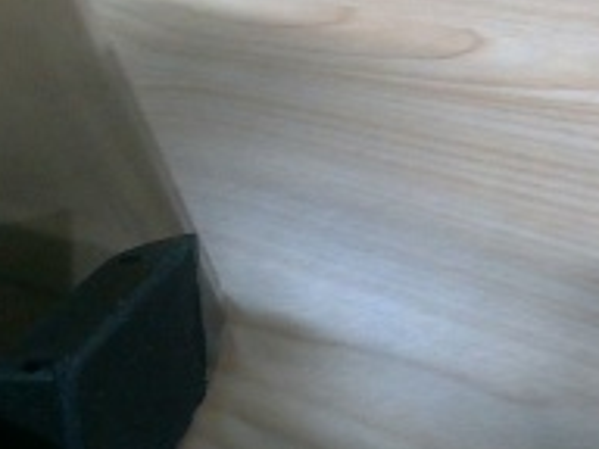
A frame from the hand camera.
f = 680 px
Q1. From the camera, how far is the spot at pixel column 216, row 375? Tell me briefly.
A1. Looking through the camera, the spot at pixel column 216, row 375 is about 14.7 centimeters away.

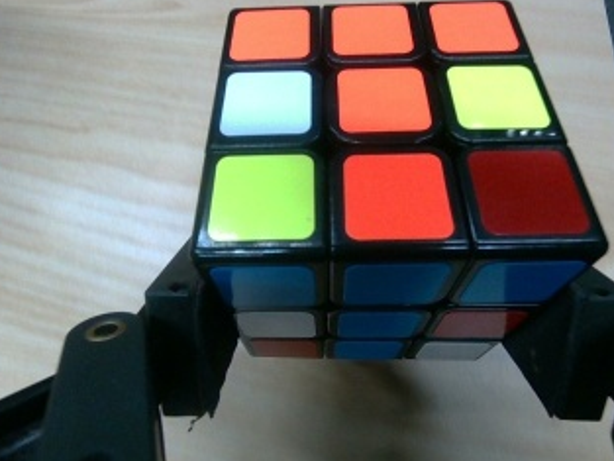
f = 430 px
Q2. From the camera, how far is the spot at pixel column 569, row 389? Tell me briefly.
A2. Looking through the camera, the spot at pixel column 569, row 389 is about 6.7 centimeters away.

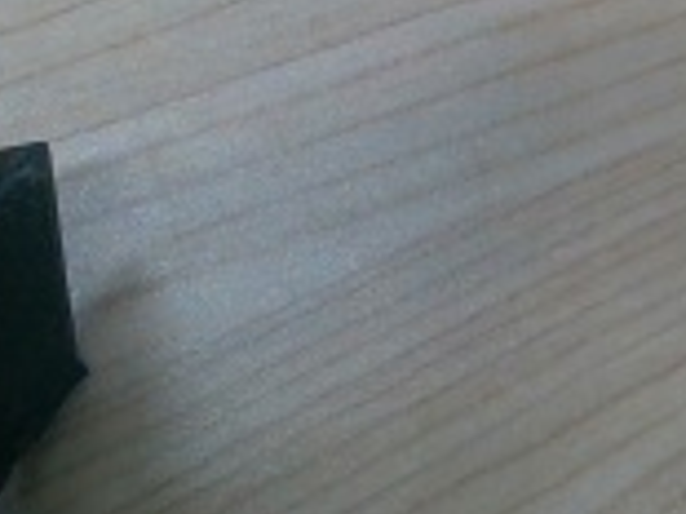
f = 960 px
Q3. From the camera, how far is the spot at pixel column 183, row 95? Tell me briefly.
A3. Looking through the camera, the spot at pixel column 183, row 95 is about 11.1 centimeters away.

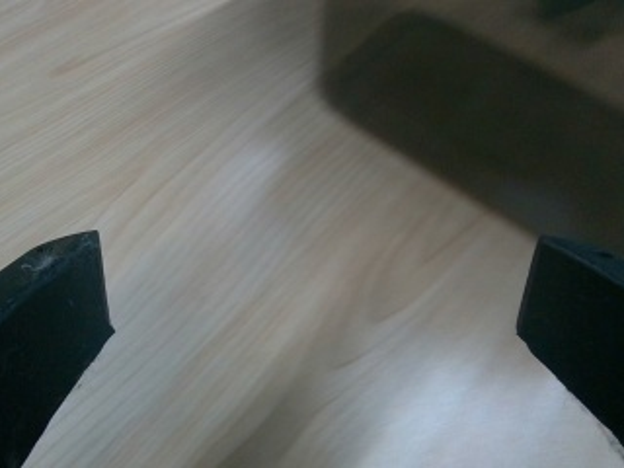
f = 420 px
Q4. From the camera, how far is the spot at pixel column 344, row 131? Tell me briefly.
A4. Looking through the camera, the spot at pixel column 344, row 131 is about 24.8 centimeters away.

